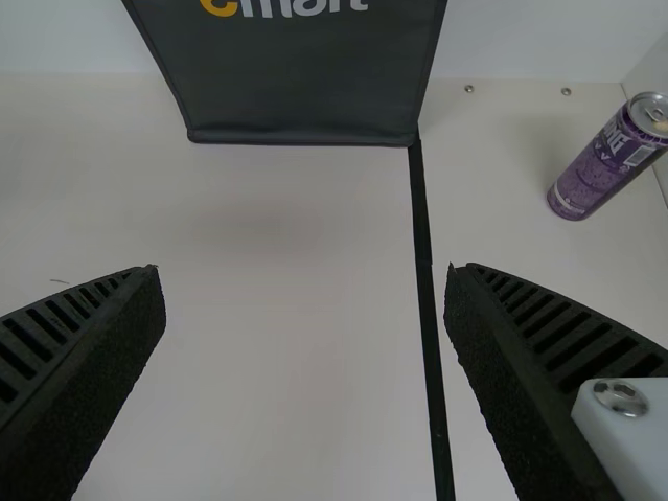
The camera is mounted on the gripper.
Query: Find the real distance, not the image one, between the purple can at column 607, row 160 and point column 262, row 195. Reply in plain English.
Result: Straight-line distance, the purple can at column 607, row 160 to point column 262, row 195: 0.37 m.
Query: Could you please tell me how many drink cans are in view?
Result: One
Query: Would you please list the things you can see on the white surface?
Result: A dark bag, a can and a black strip
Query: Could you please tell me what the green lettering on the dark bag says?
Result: The lettering isn't green; it's white and yellow, and seems to read "emart".
Query: Determine whether point column 248, row 300 is located at a distance greater than 0.9 m from the camera. True or false?
Result: false
Query: Camera-to-purple can at column 607, row 160 range? Answer in a sentence.
Result: The purple can at column 607, row 160 sits 0.40 m from the camera.
